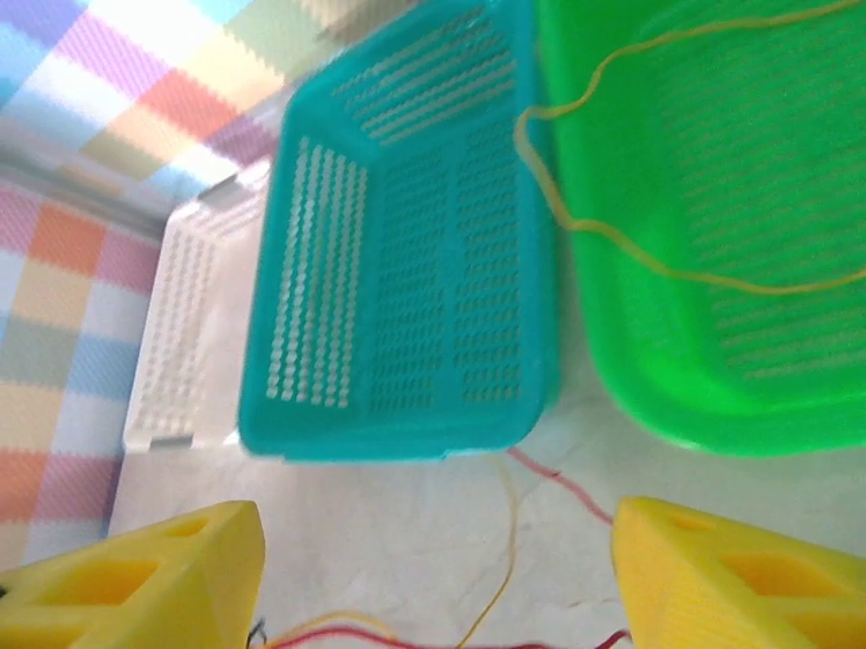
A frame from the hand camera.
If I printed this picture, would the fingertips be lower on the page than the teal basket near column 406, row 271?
yes
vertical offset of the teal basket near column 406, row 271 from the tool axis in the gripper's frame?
10.0 cm down
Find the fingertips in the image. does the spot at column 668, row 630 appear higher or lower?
lower
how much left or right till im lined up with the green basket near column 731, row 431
12.7 cm right
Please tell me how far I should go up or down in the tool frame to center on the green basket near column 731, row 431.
6.6 cm down
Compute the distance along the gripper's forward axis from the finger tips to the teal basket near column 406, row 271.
about 39.8 cm
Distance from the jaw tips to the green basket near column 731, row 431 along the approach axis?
about 11.3 cm
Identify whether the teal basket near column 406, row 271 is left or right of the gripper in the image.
left
